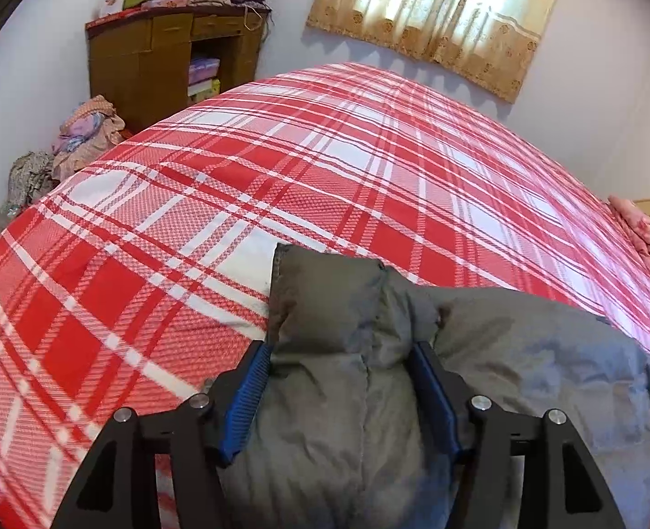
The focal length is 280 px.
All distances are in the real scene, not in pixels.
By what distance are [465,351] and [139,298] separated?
0.523 feet

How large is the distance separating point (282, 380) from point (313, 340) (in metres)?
0.020

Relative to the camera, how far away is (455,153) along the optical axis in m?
0.368

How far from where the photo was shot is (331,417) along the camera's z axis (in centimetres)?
8.4

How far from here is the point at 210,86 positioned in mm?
1419

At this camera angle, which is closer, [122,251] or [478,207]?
[122,251]

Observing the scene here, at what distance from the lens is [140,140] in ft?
0.707

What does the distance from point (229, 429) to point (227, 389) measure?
1.5cm

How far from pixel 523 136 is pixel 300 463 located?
222.0 centimetres

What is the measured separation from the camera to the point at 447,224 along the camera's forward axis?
0.739 ft

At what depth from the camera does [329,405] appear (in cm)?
8.7

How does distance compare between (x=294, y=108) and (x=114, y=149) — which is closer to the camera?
(x=114, y=149)

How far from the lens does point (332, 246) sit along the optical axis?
16.6cm

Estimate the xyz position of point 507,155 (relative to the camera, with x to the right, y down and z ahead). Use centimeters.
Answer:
(40.6, -24.8, 49.4)

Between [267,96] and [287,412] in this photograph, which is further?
[267,96]

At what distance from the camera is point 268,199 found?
182mm

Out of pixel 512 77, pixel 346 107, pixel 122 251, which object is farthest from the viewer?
pixel 512 77

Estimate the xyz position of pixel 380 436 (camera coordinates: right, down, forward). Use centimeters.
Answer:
(1.8, 5.9, 8.2)

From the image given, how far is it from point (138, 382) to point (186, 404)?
0.042 m

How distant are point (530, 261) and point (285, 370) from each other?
26.5cm

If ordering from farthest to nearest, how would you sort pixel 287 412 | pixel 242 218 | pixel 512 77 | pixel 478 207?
pixel 512 77 > pixel 478 207 > pixel 242 218 > pixel 287 412

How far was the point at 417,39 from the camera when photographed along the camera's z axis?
125.6cm

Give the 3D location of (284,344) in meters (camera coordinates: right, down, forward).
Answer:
(-0.016, 0.031, 0.105)
